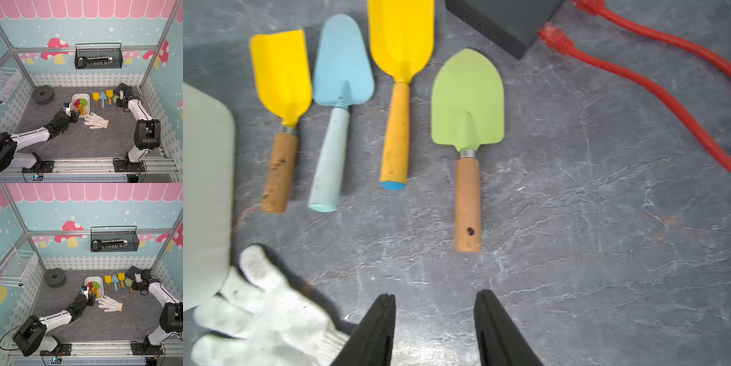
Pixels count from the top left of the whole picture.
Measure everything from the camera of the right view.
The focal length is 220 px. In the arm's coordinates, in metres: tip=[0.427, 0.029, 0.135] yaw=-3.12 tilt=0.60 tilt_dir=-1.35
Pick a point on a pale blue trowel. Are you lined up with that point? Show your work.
Pale blue trowel: pixel (342, 63)
Where the gripper would land if lowered vertically: (452, 256)
Gap right in the image ≈ -0.122 m
Gap up in the image ≈ 0.196 m
Image right, in the arm's axes = (cos(yaw), sin(yaw)) = (cos(-3.12), sin(-3.12)) = (-1.000, -0.022)
Image up, in the arm's axes = (-sin(yaw), cos(yaw)) = (0.022, -1.000)
Move = gap right × image right + gap up × image up = -0.122 × (-1.000, -0.022) + 0.196 × (0.022, -1.000) = (0.126, -0.193) m
New position = tip + move = (0.427, 0.029) + (0.126, -0.193) = (0.553, -0.164) m
Length of the move = √(0.126² + (-0.193)²) = 0.230 m
Lined up (within 0.02 m)? 0.230 ≥ 0.02, so no
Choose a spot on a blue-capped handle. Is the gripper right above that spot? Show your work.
Blue-capped handle: pixel (395, 138)
Where the gripper would land if lowered vertically: (452, 256)
Gap right in the image ≈ -0.054 m
Gap up in the image ≈ 0.107 m
Image right, in the arm's axes = (cos(yaw), sin(yaw)) = (cos(-3.12), sin(-3.12)) = (-1.000, -0.022)
Image up, in the arm's axes = (-sin(yaw), cos(yaw)) = (0.022, -1.000)
Move = gap right × image right + gap up × image up = -0.054 × (-1.000, -0.022) + 0.107 × (0.022, -1.000) = (0.056, -0.106) m
New position = tip + move = (0.427, 0.029) + (0.056, -0.106) = (0.483, -0.077) m
Length of the move = √(0.056² + (-0.106)²) = 0.120 m
Lined up (within 0.02 m)? 0.120 ≥ 0.02, so no
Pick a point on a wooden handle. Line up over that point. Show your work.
Wooden handle: pixel (468, 200)
Where the gripper would land if lowered vertically: (452, 256)
Gap right in the image ≈ 0.016 m
Gap up in the image ≈ 0.053 m
Image right, in the arm's axes = (cos(yaw), sin(yaw)) = (cos(-3.12), sin(-3.12)) = (-1.000, -0.022)
Image up, in the arm's axes = (-sin(yaw), cos(yaw)) = (0.022, -1.000)
Move = gap right × image right + gap up × image up = 0.016 × (-1.000, -0.022) + 0.053 × (0.022, -1.000) = (-0.015, -0.053) m
New position = tip + move = (0.427, 0.029) + (-0.015, -0.053) = (0.412, -0.024) m
Length of the move = √((-0.015)² + (-0.053)²) = 0.055 m
Lined up already (within 0.02 m)? 0.055 ≥ 0.02, so no
